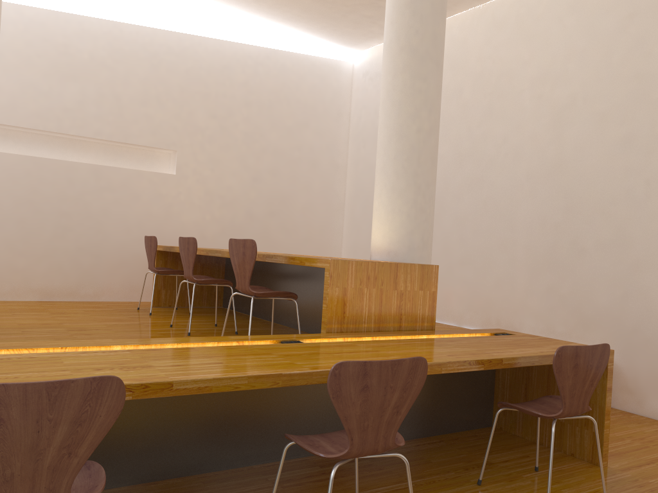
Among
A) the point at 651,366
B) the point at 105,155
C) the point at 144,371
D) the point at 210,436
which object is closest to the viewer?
the point at 144,371

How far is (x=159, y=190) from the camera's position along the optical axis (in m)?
6.08

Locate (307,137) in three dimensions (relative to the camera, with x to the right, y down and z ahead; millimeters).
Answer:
(-266, -1356, 7054)

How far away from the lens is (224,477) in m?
2.51

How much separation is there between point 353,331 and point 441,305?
295cm

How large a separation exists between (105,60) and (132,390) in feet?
16.4

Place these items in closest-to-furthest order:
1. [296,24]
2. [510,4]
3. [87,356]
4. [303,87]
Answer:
[87,356], [510,4], [296,24], [303,87]

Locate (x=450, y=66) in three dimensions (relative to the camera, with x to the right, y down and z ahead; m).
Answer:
(1.26, -1.86, 5.89)

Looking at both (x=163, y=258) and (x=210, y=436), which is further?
(x=163, y=258)

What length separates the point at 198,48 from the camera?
6.27 meters

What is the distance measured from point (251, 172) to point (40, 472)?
18.2 feet

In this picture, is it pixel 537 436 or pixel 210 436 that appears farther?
pixel 537 436

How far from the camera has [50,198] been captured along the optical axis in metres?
5.52

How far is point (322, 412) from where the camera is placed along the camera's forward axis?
2861mm

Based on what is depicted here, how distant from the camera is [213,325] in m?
4.59

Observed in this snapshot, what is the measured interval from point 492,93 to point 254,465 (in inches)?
163

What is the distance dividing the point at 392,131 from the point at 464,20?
2.62 m

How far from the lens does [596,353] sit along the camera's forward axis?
2.44 meters

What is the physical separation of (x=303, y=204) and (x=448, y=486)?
483 cm

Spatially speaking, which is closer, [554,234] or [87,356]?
[87,356]

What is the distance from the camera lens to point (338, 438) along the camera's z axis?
1988 millimetres

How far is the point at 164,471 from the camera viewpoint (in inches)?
95.9

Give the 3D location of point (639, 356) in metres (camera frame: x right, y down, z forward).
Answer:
(2.23, 0.79, 4.09)
